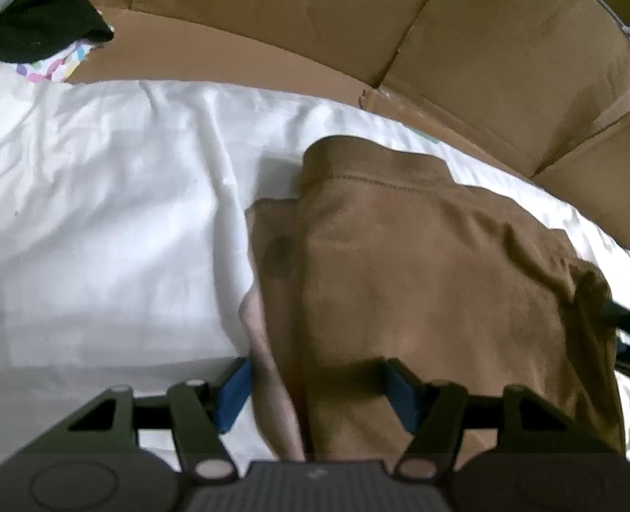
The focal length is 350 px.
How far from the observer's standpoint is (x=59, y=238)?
13.8 centimetres

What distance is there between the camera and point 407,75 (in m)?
0.31

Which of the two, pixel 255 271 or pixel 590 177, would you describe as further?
pixel 590 177

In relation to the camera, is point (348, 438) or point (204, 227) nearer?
point (348, 438)

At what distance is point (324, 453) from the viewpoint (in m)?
0.13

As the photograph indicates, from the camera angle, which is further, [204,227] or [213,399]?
[204,227]

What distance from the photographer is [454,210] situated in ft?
0.66

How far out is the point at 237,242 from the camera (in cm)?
16.9

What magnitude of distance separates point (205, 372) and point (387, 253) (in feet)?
0.35

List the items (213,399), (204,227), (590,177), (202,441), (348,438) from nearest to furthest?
(202,441)
(213,399)
(348,438)
(204,227)
(590,177)

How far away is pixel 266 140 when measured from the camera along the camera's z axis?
0.682 ft

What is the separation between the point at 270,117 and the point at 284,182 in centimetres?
5.5

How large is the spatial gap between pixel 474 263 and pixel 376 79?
0.23 metres

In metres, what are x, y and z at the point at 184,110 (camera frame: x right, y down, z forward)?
(-0.085, -0.096, 0.196)

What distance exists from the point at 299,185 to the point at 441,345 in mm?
124

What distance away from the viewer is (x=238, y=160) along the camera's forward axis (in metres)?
0.19

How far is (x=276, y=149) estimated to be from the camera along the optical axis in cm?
20.7

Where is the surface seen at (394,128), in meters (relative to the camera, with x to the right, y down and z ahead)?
(0.063, -0.104, 0.256)

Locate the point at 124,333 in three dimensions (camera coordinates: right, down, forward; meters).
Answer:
(-0.088, 0.034, 0.135)

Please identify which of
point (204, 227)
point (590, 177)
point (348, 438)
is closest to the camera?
point (348, 438)

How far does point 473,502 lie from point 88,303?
16.3 cm

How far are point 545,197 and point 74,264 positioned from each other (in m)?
0.43

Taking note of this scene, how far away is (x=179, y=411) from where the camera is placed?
7.7 cm
